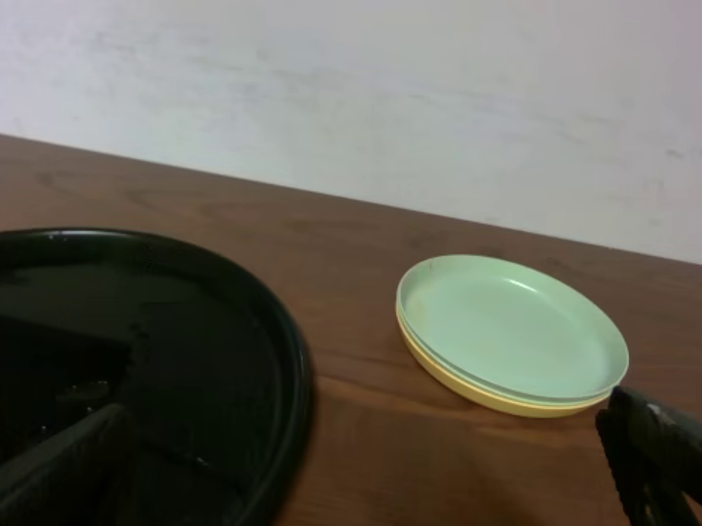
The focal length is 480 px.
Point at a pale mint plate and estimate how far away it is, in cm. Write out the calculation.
Position in the image: (521, 335)
Endpoints: (399, 284), (623, 374)
Size in pixels = sqrt((623 - 399)**2 + (374 - 284)**2) = 241 px
Physical size ~ 18.5 cm
Distance from the camera = focal length * physical size / size in pixels = 480 * 18.5 / 241 = 36.8 cm
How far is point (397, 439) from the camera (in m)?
0.303
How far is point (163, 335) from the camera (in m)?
0.351
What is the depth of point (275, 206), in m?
0.569
